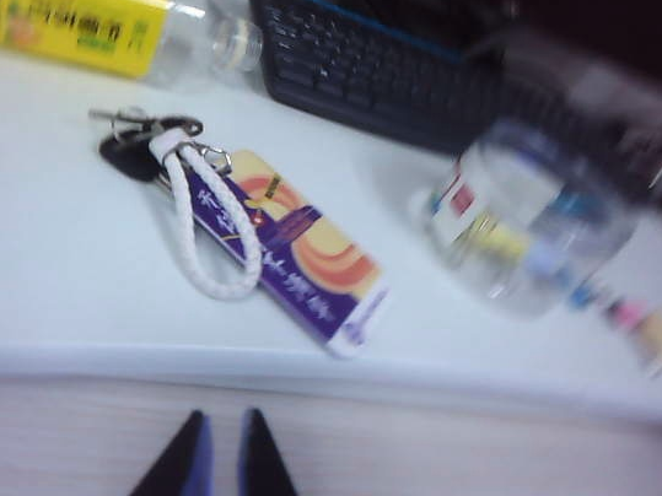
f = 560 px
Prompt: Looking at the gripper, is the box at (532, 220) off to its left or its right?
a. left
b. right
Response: b

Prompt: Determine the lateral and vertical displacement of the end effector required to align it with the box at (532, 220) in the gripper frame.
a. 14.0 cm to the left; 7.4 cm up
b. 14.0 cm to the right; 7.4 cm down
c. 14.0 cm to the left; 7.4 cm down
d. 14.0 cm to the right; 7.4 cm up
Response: b

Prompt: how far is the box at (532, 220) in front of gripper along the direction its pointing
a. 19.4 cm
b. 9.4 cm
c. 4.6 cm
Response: a

